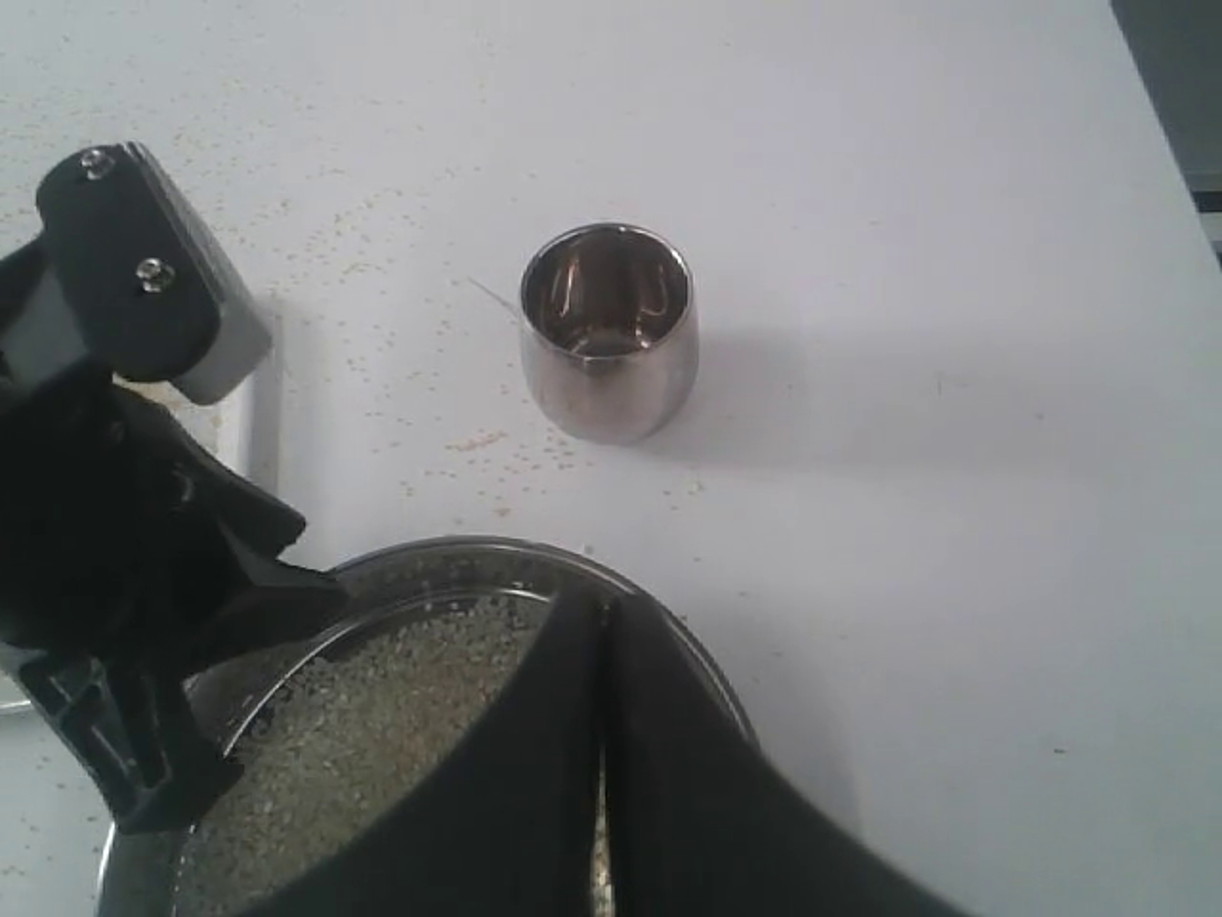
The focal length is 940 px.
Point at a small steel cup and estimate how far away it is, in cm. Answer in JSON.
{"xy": [608, 297], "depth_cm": 40.8}
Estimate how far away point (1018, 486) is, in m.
0.394
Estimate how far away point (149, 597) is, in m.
0.250
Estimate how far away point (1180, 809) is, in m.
0.329
